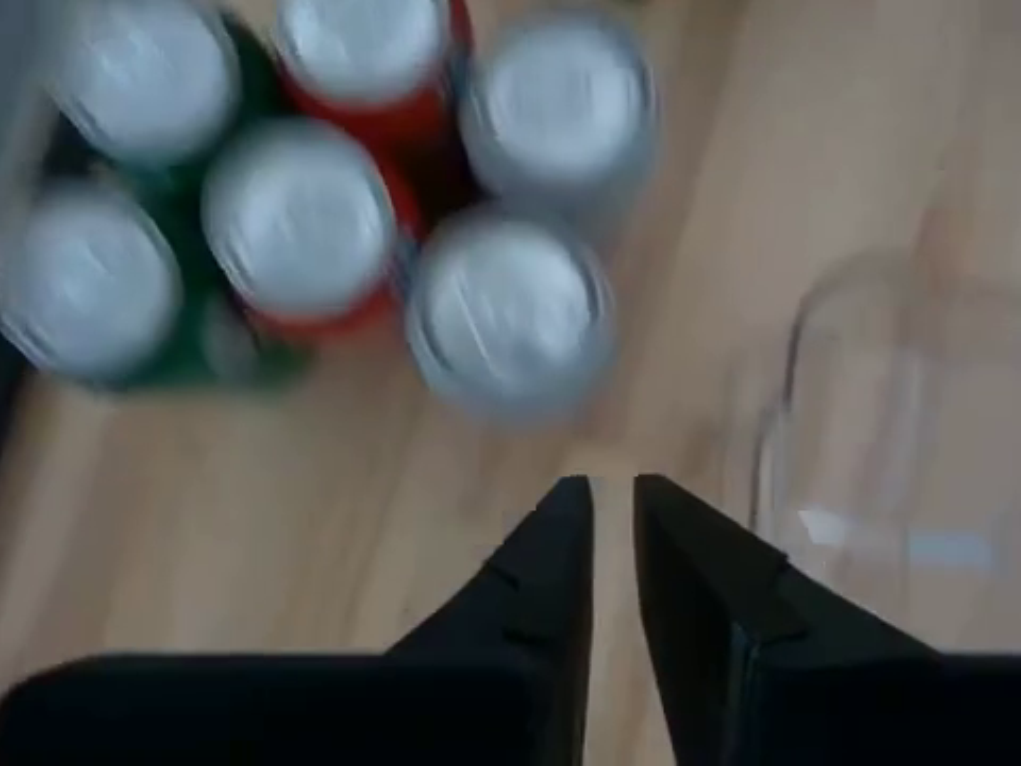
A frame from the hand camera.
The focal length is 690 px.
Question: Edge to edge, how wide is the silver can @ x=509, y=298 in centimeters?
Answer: About 6.1 cm.

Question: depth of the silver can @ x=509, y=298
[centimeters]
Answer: About 19.7 cm.

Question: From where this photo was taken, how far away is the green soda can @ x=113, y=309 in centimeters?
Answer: About 19.7 cm.

